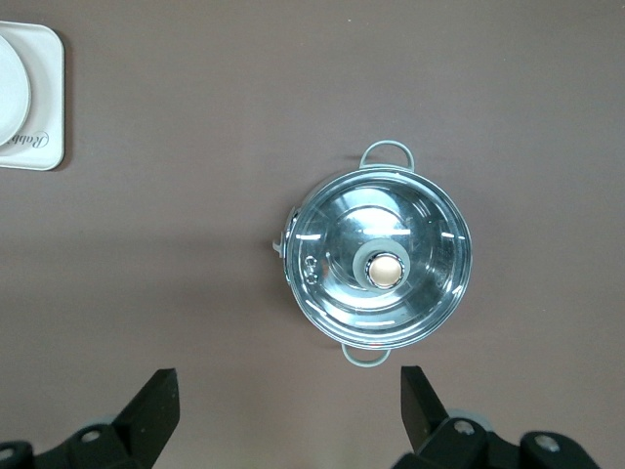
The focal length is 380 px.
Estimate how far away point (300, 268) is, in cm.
50.6
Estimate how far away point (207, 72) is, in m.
0.589
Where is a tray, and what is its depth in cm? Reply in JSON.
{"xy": [44, 107], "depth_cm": 59.4}
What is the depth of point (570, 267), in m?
0.621
